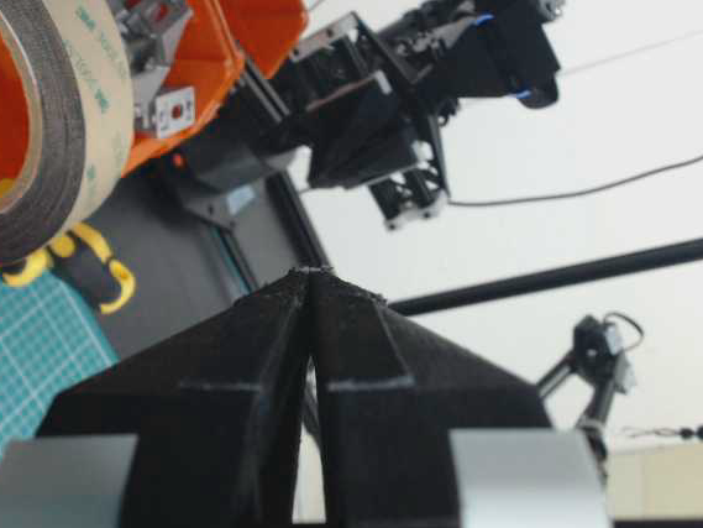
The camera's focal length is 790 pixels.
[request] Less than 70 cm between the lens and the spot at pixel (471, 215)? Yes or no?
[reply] no
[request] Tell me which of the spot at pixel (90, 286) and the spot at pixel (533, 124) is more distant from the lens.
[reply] That would be the spot at pixel (533, 124).
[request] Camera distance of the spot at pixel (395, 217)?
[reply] I'd say 56 cm.
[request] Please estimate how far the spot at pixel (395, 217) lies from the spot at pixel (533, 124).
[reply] About 103 cm apart.
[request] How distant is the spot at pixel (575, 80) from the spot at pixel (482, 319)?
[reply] Just about 61 cm.
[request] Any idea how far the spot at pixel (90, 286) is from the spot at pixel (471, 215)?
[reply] About 130 cm apart.
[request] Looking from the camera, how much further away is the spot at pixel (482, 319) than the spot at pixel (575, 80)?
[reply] I'd say 38 cm.
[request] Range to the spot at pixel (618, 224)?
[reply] 155 cm.
